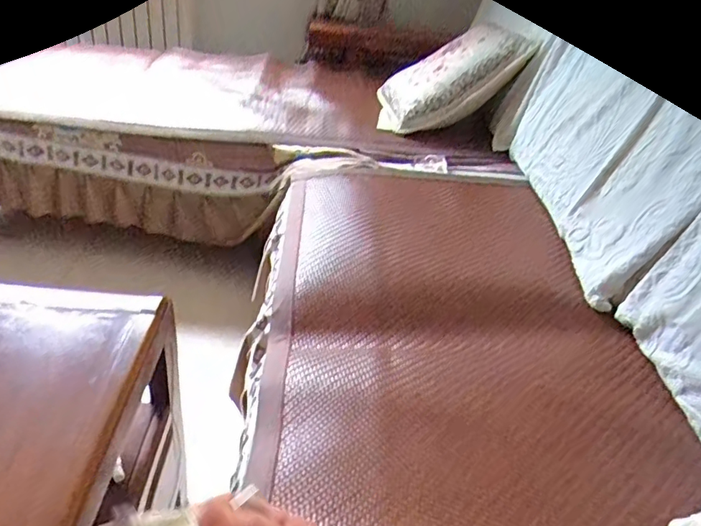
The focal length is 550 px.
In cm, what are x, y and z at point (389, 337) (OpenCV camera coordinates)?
(6.4, 12.1, 89.4)

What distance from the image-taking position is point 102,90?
193.2 centimetres

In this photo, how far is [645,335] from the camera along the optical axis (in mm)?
905

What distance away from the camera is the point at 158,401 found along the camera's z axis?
0.833 metres

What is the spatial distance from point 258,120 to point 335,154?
0.298 m

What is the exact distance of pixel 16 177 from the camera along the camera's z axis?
1.634 meters

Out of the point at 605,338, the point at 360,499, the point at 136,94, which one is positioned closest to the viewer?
the point at 360,499

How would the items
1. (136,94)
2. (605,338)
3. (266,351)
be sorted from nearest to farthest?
(266,351), (605,338), (136,94)

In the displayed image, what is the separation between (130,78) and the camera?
6.589 feet

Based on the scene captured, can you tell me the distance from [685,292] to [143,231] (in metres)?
1.483

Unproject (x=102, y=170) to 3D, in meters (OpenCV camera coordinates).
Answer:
(-0.726, -0.270, 1.609)

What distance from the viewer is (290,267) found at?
3.521 feet

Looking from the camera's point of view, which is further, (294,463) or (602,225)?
(602,225)

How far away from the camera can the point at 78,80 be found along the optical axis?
6.379 feet

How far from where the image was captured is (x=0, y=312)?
746mm

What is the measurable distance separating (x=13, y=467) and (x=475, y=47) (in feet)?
5.276

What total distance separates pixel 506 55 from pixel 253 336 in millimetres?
1123

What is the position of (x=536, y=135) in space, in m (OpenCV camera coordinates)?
(0.492, -0.337, 1.452)

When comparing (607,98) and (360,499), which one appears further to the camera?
(607,98)

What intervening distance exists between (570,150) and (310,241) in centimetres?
60.7

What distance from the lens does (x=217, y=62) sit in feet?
7.229

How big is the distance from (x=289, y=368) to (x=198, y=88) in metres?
1.458

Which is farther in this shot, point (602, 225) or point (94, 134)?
point (94, 134)
